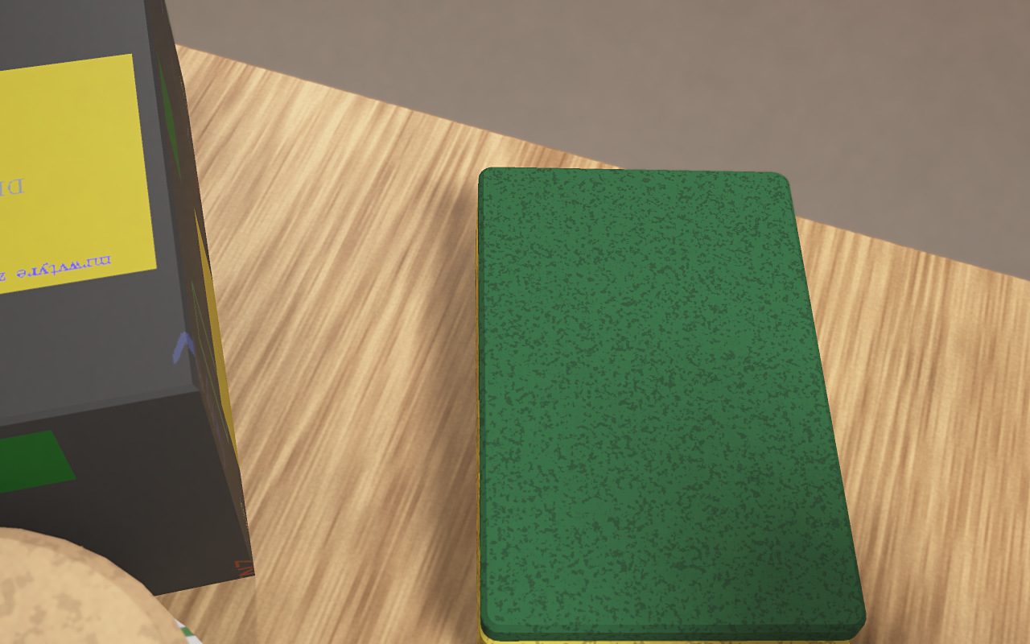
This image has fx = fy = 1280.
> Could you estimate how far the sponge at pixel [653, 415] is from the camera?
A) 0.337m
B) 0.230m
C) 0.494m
B
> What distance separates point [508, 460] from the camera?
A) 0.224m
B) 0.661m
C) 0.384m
A
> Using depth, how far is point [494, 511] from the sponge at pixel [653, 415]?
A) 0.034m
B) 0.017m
A
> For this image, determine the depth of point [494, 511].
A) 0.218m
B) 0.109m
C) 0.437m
A
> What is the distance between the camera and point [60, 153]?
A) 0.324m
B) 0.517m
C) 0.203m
C
